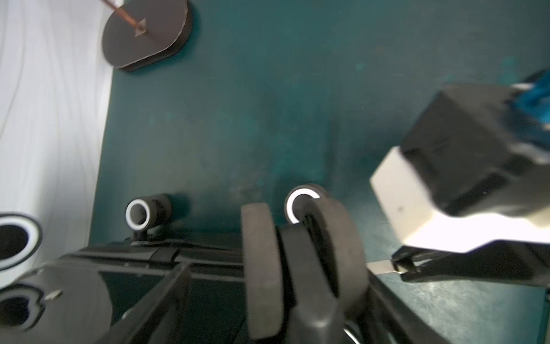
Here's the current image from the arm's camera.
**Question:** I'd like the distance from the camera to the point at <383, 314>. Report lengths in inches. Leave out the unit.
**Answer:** 2.9

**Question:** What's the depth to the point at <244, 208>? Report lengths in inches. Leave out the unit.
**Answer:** 3.9

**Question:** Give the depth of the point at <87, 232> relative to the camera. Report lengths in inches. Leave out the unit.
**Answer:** 16.6

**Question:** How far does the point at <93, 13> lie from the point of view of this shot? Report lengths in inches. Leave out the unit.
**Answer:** 15.5

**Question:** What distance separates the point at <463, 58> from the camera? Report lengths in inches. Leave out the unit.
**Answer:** 8.8

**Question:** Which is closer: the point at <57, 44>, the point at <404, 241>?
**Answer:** point at <404, 241>

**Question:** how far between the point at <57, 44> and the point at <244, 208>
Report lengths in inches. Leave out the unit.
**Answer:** 20.2

